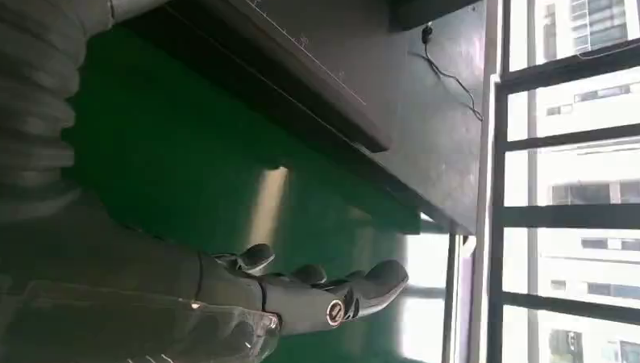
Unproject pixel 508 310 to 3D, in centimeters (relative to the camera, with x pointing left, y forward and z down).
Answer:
(-129.6, 240.6, 89.3)

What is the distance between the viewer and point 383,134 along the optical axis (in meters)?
0.373

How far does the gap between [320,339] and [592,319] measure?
2415 mm

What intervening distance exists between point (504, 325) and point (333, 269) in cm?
248.0

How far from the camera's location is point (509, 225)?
2.531 metres

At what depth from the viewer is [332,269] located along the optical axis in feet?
1.435

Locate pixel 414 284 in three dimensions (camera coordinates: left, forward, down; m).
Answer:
(-0.164, 0.606, 0.178)

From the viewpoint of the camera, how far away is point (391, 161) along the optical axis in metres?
0.435

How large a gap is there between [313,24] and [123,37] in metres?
0.150

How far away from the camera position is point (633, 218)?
2.089m

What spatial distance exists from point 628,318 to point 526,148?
1.240 meters

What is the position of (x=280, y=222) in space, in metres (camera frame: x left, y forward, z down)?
(0.043, 0.375, 0.044)

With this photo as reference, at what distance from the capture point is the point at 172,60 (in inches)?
11.49

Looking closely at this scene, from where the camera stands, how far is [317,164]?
423mm

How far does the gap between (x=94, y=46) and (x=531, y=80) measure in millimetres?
3185

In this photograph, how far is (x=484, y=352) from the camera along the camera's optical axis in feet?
7.738

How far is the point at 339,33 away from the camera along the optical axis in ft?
1.066

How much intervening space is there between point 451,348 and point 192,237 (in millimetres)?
599
